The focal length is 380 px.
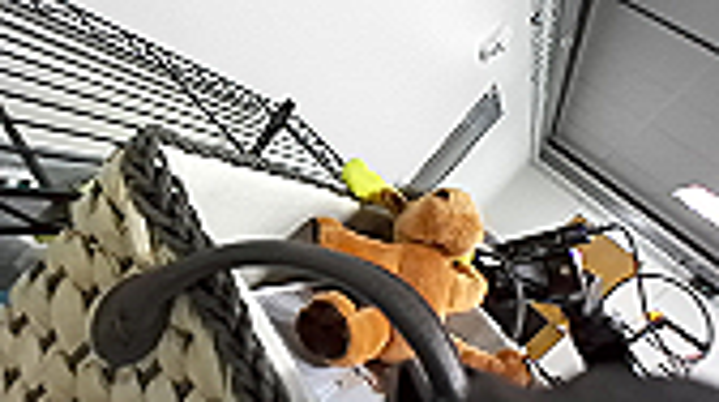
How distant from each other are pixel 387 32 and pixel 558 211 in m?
3.214

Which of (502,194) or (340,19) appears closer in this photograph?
(340,19)

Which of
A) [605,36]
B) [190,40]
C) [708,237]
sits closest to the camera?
[190,40]

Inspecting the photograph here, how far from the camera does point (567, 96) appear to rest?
2601mm

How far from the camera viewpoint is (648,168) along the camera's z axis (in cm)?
265.1

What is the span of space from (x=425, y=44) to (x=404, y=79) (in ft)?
0.318

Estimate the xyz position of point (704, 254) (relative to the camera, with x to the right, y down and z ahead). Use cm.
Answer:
(271.9, 33.3, 295.7)

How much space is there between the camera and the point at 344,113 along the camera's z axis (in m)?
0.932

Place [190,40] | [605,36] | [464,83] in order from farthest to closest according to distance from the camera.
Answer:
[605,36], [464,83], [190,40]

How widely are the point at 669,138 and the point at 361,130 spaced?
2074mm

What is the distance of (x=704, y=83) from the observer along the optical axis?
159.1 cm

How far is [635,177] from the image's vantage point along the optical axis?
2.954m

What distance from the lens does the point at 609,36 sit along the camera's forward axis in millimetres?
1794

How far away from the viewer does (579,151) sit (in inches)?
136.21

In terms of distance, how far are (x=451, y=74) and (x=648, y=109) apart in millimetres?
1572

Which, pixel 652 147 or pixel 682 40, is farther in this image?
pixel 652 147

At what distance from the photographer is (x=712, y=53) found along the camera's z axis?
1441mm

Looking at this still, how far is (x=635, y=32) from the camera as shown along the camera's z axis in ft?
5.382

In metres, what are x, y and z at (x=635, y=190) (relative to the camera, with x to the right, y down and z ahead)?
(2.343, -0.179, 3.175)

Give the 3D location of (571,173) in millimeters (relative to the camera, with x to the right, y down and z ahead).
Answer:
(1987, -353, 3499)

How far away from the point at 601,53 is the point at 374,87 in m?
1.661

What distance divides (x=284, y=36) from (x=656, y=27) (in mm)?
1659

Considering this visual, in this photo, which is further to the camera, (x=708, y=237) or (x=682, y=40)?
(x=708, y=237)
